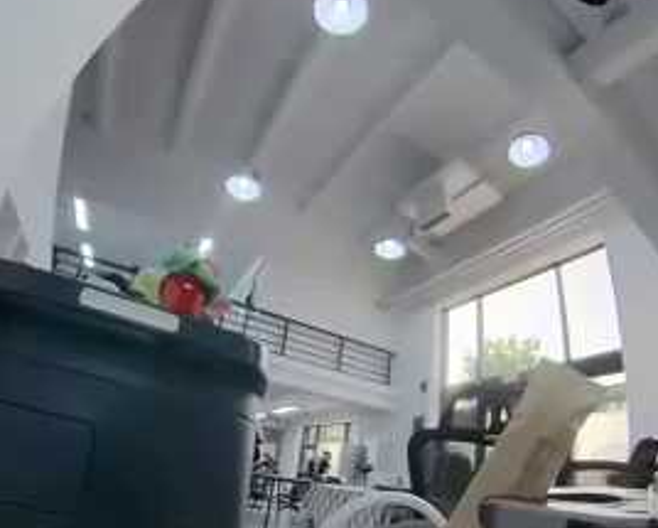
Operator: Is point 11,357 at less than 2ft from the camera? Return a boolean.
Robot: True
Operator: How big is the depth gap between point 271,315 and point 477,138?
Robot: 3.8ft.
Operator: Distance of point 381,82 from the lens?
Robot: 16.2ft.
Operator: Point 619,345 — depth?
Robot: 13.8ft.
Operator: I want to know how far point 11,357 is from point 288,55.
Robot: 17.5ft.
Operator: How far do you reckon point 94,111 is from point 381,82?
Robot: 14.6ft.
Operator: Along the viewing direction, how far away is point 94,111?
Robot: 17.9ft.
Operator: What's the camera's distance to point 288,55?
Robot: 15.9ft.
